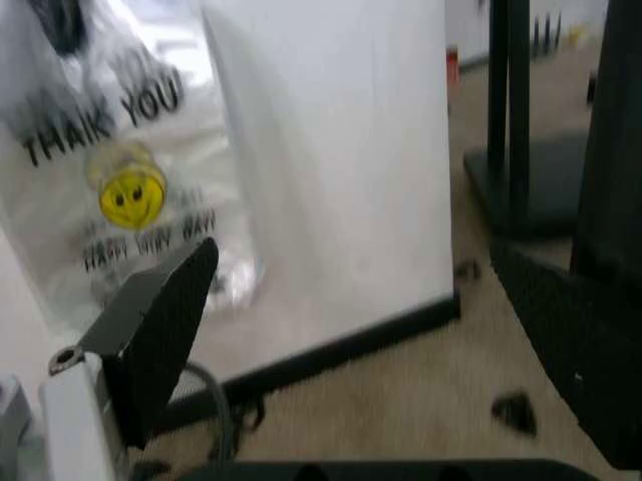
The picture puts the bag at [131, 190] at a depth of 0.45m.
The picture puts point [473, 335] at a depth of 0.61m.
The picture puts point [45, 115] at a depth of 0.41m.
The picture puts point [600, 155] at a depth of 0.43m.
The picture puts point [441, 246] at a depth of 0.61m.
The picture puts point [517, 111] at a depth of 0.78m.
